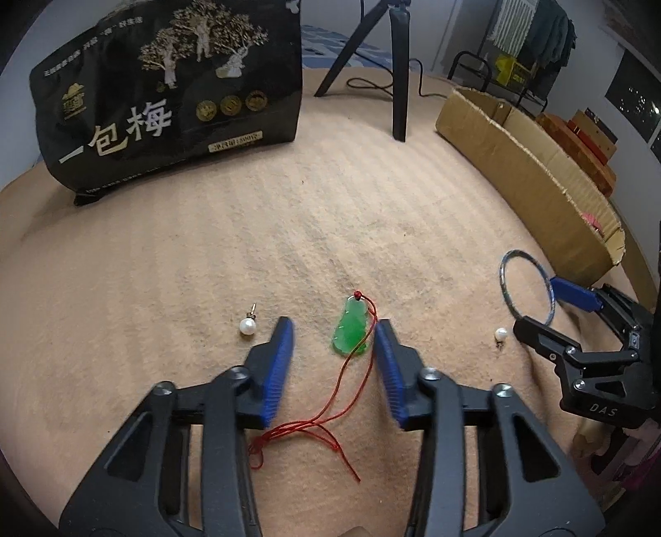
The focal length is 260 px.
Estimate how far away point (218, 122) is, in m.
0.163
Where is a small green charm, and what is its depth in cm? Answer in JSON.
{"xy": [350, 331], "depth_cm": 12.7}
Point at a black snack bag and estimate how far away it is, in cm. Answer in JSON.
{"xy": [166, 82], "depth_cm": 12.2}
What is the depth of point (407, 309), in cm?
13.9
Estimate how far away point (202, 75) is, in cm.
13.2
